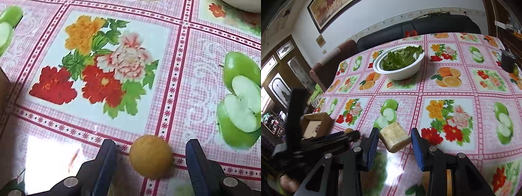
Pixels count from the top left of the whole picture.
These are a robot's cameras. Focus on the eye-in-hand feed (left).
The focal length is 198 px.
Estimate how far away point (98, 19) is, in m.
0.17
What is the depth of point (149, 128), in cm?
13.4
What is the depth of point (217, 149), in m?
0.13
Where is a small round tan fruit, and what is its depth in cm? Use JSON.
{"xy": [150, 160], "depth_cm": 10.8}
